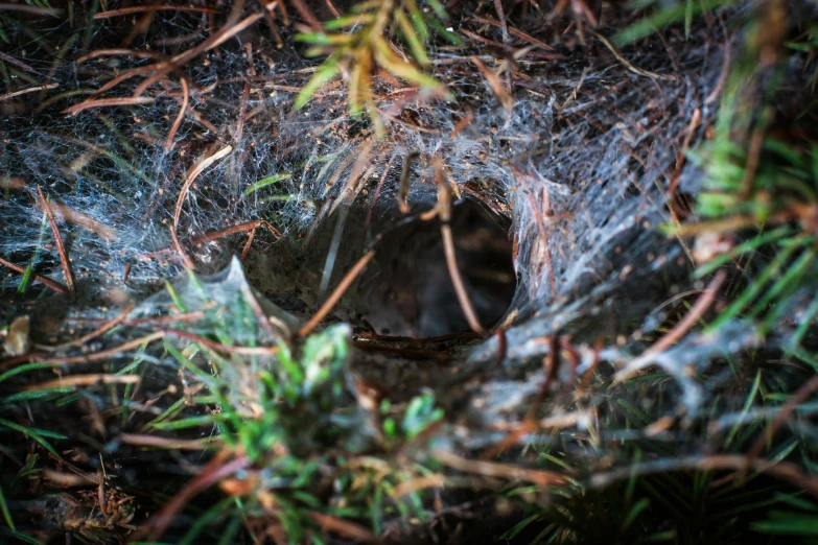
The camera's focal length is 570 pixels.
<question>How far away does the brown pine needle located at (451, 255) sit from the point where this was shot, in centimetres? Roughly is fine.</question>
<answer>The brown pine needle located at (451, 255) is at a depth of 6 centimetres.</answer>
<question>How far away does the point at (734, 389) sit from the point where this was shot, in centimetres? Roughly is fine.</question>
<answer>The point at (734, 389) is at a depth of 7 centimetres.</answer>
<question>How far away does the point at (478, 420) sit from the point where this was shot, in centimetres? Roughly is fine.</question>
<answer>The point at (478, 420) is at a depth of 6 centimetres.</answer>
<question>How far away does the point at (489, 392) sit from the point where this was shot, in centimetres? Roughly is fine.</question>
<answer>The point at (489, 392) is at a depth of 6 centimetres.</answer>
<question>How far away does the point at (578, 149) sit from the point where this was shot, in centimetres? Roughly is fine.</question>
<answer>The point at (578, 149) is at a depth of 8 centimetres.</answer>
